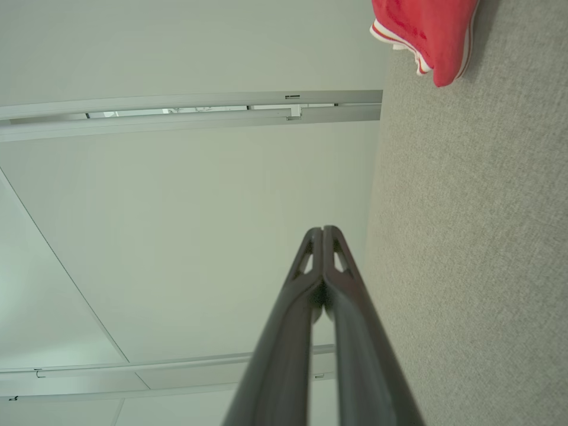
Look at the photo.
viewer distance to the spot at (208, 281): 95 cm.
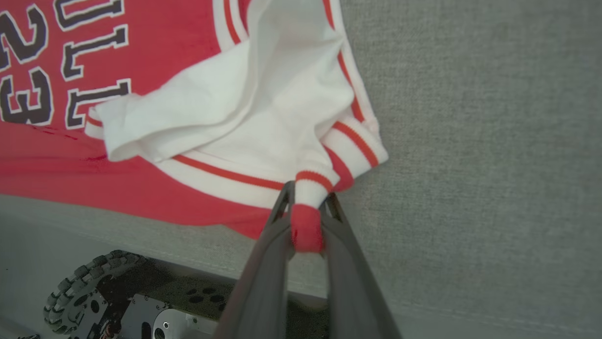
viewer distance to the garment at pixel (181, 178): 13 cm.
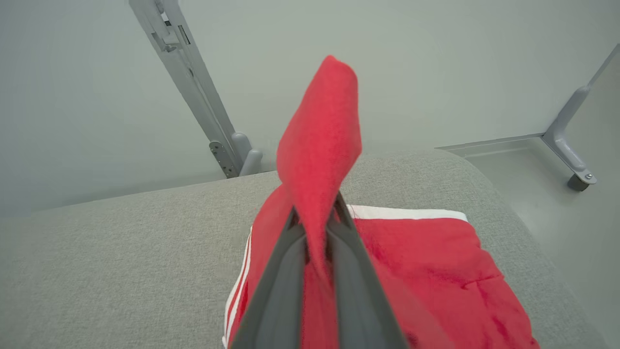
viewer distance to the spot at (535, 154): 74 cm.
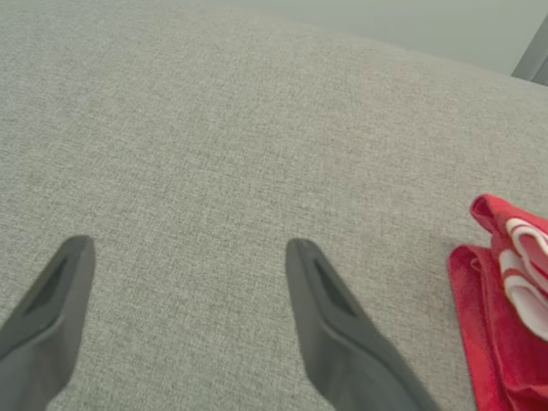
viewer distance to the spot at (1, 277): 18 cm.
